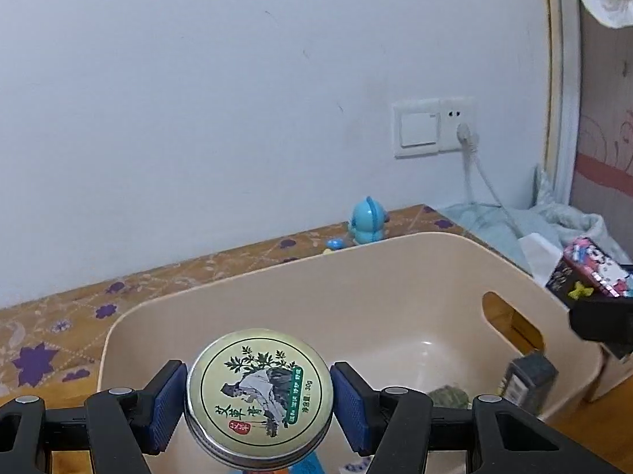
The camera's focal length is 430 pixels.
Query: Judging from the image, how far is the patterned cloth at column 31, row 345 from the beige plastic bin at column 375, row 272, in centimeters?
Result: 41.0 centimeters.
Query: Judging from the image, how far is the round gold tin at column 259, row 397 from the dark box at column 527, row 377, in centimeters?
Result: 16.9 centimeters.
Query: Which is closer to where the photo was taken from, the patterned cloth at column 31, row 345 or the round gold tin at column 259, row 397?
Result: The round gold tin.
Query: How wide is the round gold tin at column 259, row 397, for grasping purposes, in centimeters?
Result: 4.6 centimeters.
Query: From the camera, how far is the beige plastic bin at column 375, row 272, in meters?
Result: 0.354 meters.
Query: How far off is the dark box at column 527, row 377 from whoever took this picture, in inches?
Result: 7.9 inches.
